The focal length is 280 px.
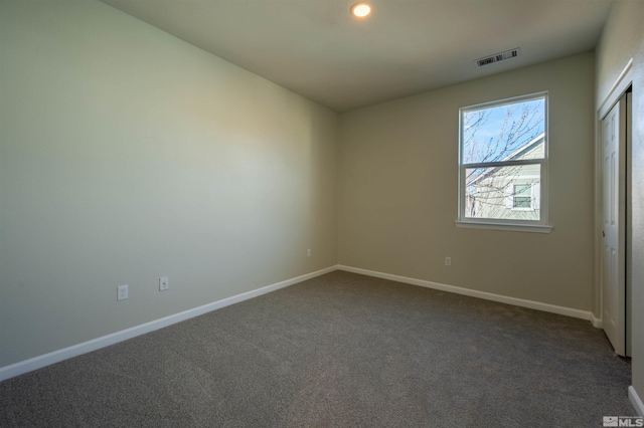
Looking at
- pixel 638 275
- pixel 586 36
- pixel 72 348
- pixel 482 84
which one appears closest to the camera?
pixel 638 275

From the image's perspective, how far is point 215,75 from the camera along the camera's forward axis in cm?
295

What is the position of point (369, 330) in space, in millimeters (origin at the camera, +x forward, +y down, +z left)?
(2529, 1043, -429)

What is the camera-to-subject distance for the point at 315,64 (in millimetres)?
3092

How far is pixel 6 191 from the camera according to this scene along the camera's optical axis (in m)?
1.80

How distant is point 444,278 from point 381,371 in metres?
2.16

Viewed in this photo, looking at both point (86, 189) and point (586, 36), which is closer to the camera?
point (86, 189)

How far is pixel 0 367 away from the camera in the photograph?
179 centimetres

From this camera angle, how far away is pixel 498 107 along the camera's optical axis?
132 inches

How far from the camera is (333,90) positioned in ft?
12.5

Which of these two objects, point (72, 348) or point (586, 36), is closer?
point (72, 348)

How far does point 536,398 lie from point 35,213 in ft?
11.1

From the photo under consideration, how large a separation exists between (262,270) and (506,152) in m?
3.25

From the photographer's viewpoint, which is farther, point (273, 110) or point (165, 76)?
point (273, 110)

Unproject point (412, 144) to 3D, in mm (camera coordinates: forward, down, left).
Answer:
(3914, -971, -1250)

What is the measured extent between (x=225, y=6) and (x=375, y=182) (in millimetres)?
2857

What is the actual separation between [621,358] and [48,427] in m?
3.60

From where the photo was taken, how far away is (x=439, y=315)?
2.85 metres

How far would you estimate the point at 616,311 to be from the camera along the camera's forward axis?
84.4 inches

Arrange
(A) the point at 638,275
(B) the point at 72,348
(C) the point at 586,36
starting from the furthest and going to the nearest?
(C) the point at 586,36
(B) the point at 72,348
(A) the point at 638,275

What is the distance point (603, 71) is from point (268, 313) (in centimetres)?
373

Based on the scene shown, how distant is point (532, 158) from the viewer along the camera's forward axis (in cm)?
312

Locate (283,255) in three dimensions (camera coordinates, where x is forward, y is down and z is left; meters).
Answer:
(3.80, 0.56, 0.52)
